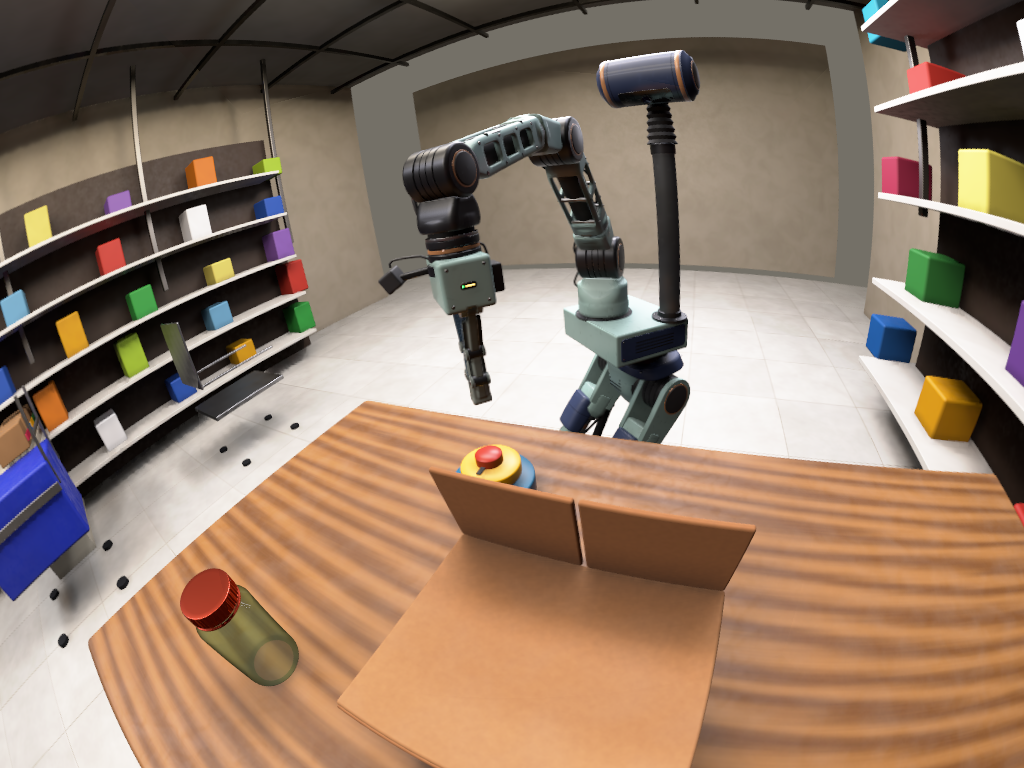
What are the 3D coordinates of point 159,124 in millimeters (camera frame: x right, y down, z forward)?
(-3639, -2679, 2332)

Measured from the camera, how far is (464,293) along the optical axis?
427 mm

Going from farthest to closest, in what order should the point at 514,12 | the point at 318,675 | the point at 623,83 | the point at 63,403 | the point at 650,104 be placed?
the point at 514,12
the point at 63,403
the point at 650,104
the point at 623,83
the point at 318,675

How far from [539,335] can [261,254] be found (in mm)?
3032

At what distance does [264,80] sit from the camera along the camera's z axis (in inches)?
108.66

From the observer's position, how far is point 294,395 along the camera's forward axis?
3.167 meters

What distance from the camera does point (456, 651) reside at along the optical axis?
0.743 ft

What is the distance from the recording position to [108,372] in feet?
7.047

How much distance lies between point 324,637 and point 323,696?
3.41 inches

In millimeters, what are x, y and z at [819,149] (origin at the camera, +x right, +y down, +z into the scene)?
(4371, -3333, 3793)

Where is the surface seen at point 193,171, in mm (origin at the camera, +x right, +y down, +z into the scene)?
(-2820, -1881, 2387)

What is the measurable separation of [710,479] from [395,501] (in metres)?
0.518

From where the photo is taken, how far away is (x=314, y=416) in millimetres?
2769

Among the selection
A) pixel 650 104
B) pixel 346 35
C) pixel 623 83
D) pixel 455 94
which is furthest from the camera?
pixel 455 94

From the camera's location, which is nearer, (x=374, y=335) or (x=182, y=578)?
(x=182, y=578)

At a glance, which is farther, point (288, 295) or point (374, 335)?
point (374, 335)

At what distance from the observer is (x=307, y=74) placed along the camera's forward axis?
3.500m

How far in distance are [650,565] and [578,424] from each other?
3.330ft

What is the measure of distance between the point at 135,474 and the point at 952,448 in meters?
5.314

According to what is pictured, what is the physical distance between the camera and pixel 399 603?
1.479 ft

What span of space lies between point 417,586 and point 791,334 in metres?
3.690

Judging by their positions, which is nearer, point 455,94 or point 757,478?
point 757,478

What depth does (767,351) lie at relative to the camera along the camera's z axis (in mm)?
2739
